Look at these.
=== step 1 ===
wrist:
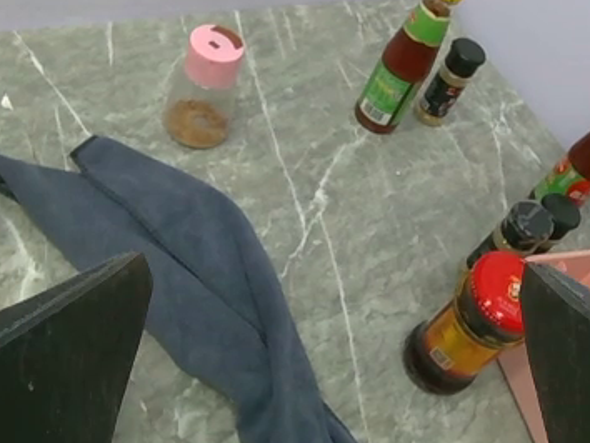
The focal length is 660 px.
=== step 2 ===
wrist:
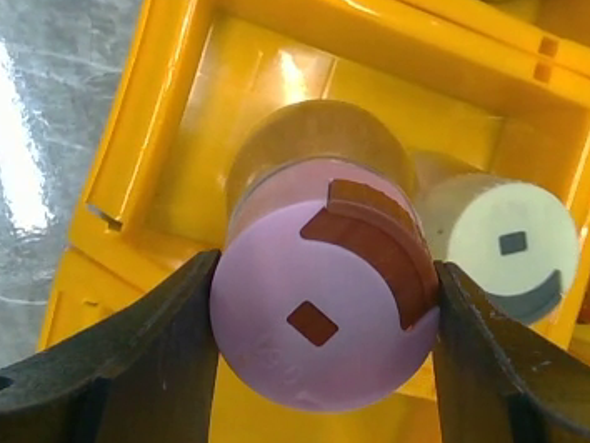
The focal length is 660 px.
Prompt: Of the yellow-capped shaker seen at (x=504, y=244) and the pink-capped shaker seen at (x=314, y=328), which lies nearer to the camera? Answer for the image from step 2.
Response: The pink-capped shaker sits closer.

